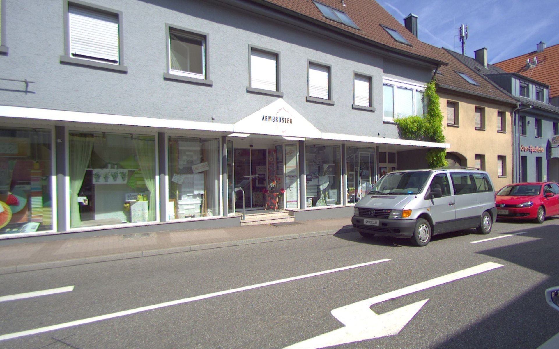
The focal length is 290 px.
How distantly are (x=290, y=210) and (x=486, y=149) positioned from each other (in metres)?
14.0

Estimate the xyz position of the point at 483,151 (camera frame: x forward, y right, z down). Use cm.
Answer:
(1694, 1194, -142)

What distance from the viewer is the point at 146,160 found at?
26.7 feet

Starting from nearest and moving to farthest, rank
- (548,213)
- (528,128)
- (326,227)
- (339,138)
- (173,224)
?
(173,224), (326,227), (339,138), (548,213), (528,128)

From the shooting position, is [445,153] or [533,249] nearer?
[533,249]

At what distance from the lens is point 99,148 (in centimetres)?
795

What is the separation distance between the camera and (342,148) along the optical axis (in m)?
11.6

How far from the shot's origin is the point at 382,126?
1273 centimetres

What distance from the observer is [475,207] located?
26.2 ft

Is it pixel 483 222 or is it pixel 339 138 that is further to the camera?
pixel 339 138

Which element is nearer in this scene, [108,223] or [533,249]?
[533,249]

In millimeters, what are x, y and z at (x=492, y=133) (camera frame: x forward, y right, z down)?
(17423, 12805, -2517)

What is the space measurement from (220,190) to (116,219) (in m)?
2.90

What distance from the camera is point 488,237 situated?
7196mm

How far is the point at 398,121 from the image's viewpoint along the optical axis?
13.1 m

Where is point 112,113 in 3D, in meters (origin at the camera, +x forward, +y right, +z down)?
(6.53, -3.85, -1.38)

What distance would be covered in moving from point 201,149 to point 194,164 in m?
0.66

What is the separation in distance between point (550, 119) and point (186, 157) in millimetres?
26973

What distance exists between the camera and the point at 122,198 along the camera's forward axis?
8.21 metres

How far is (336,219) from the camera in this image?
402 inches

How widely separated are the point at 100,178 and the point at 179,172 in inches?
80.8

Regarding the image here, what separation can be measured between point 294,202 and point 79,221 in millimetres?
6533

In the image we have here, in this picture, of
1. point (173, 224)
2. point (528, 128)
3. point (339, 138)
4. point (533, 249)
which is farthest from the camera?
point (528, 128)
